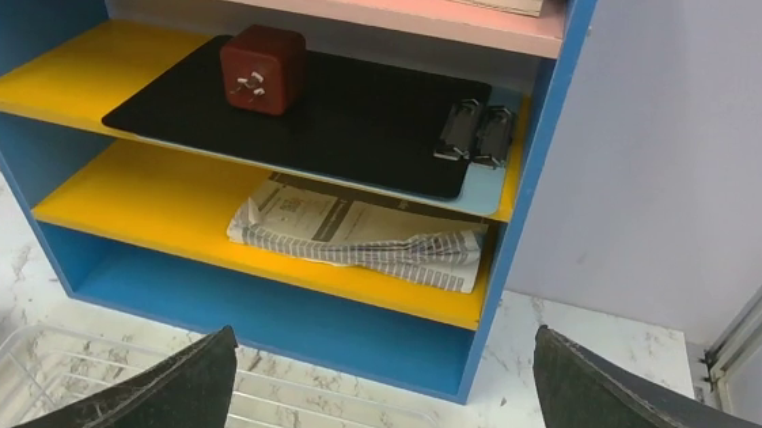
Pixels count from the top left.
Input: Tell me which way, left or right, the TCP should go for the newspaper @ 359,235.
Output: Left, that's it.
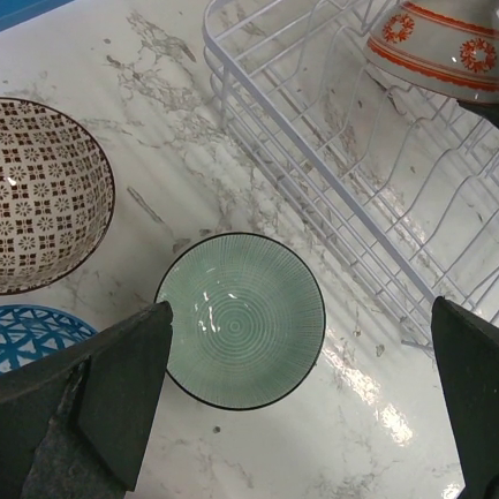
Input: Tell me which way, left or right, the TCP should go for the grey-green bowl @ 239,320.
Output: Left, that's it.
